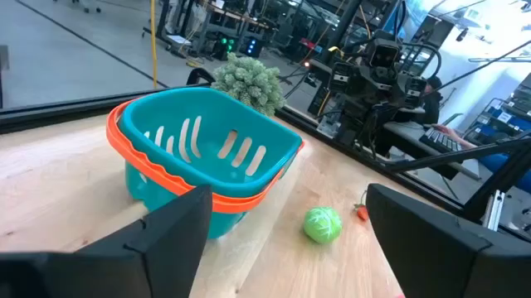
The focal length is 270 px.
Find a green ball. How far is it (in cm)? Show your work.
Pixel: (323, 223)
Edge pixels: (303, 225), (342, 225)
Span in pixels = 342 − 303 = 39 px
Real span ≈ 5.1 cm
Depth = focal length × real span ÷ span in pixels = 270 × 5.1 ÷ 39 = 35.3 cm
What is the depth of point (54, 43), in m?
2.54
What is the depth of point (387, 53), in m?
0.53
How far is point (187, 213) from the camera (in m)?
0.08
